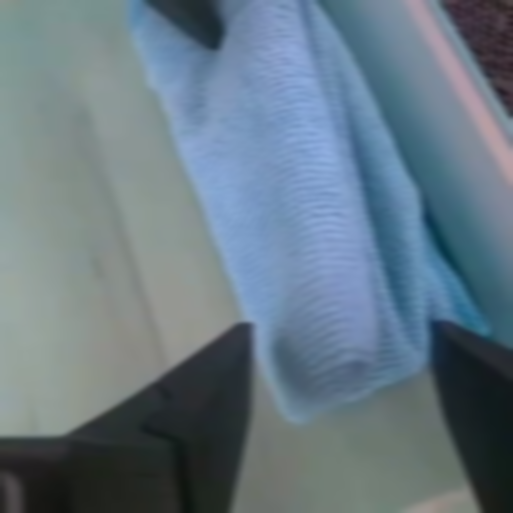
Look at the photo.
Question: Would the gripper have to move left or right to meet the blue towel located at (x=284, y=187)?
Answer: Looks like left.

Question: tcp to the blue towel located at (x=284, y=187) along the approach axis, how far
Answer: Roughly 2.8 centimeters ahead of the tips.

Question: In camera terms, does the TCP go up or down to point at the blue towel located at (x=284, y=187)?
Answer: Looks like up.

